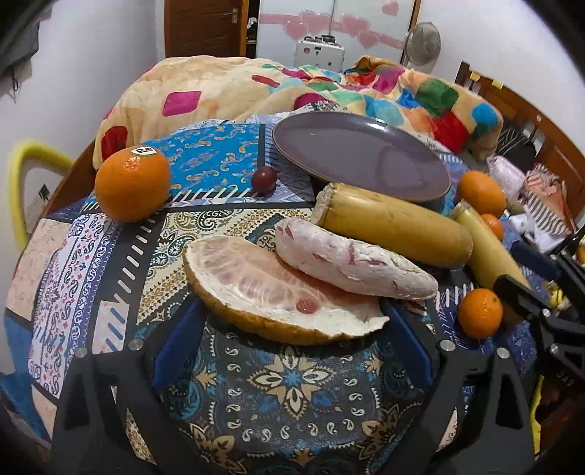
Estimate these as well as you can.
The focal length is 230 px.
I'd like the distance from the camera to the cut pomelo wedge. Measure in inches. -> 4.0 inches
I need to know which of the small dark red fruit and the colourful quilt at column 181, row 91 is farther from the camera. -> The colourful quilt
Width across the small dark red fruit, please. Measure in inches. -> 0.8 inches
